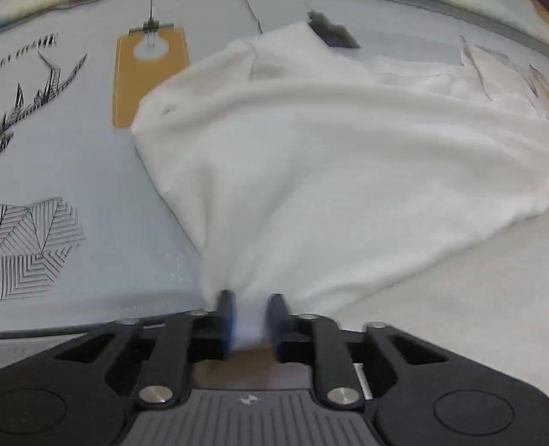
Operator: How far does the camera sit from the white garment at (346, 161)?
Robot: 201 mm
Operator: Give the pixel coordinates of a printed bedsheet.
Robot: (45, 177)
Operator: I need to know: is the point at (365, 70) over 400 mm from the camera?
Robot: no
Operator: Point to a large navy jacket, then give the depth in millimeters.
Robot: I can't see the large navy jacket here.
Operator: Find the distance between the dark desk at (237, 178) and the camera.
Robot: I'd need a view that shows the dark desk, and this one doesn't.
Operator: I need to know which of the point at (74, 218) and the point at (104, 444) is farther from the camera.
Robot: the point at (74, 218)
